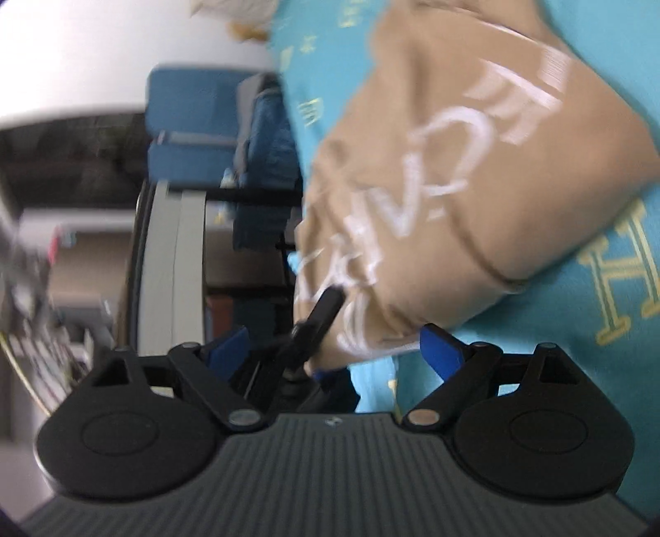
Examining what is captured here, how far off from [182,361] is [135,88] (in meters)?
1.636

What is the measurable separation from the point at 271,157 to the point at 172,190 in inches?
15.35

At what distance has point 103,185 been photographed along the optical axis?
1629 millimetres

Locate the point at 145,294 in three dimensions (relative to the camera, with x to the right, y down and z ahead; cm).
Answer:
(-47.2, 8.9, 65.5)

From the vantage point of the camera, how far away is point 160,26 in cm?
86.7

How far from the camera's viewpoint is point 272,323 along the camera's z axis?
160.7 centimetres

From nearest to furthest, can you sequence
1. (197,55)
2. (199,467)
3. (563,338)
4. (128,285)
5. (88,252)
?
(199,467) → (563,338) → (128,285) → (197,55) → (88,252)

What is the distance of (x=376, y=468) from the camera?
0.043m

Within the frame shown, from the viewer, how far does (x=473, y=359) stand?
82mm

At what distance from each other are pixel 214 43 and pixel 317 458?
1.475 m

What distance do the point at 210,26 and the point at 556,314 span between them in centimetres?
144.7

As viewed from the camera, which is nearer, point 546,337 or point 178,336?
point 546,337

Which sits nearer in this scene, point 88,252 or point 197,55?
point 197,55

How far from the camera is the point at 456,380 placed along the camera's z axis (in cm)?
7.1

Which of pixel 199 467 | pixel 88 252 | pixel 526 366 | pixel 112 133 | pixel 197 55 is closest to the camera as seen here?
pixel 199 467

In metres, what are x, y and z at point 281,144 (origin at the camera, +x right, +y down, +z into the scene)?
(-0.193, -0.408, 1.038)

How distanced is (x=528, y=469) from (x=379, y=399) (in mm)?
294

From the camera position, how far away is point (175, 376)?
0.076 metres

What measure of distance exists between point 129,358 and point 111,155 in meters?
2.049

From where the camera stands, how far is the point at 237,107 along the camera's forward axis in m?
1.275

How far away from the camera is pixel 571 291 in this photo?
122 millimetres

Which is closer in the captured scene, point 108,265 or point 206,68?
point 206,68

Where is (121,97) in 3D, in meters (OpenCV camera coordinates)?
(-1.086, -0.817, 1.116)
